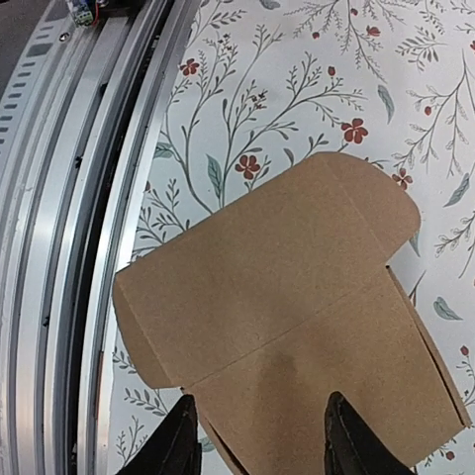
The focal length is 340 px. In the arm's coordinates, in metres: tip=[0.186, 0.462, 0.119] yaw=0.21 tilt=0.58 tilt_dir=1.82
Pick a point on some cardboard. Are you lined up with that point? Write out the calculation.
Cardboard: pixel (271, 309)
Spot straight below the gripper: (263, 373)
Gap right in the image ≈ 0.004 m
Gap up in the image ≈ 0.029 m
Image right, in the arm's axes = (cos(yaw), sin(yaw)) = (cos(0.21), sin(0.21)) = (0.978, 0.208)
Image up, in the arm's axes = (-sin(yaw), cos(yaw)) = (-0.208, 0.978)
Move = gap right · image right + gap up · image up = 0.004 · (0.978, 0.208) + 0.029 · (-0.208, 0.978) = (-0.002, 0.029) m
Target = tip + move = (0.186, 0.462) + (-0.002, 0.029) = (0.184, 0.491) m
Distance to move = √((-0.002)² + 0.029²) = 0.029 m
Lined up (within 0.02 m)? 0.029 ≥ 0.02, so no
